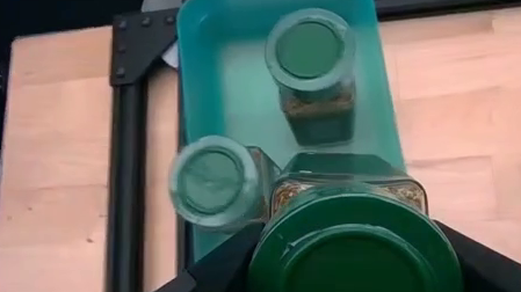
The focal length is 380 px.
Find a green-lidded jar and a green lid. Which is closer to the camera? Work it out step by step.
Green-lidded jar: at (356, 282), depth ≈ 7.5 cm
Green lid: at (310, 45), depth ≈ 18.0 cm
Depths: 7.5 < 18.0
Closer to the camera: green-lidded jar
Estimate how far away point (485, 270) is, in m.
0.073
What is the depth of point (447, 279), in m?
0.075
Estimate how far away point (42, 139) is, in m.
0.316
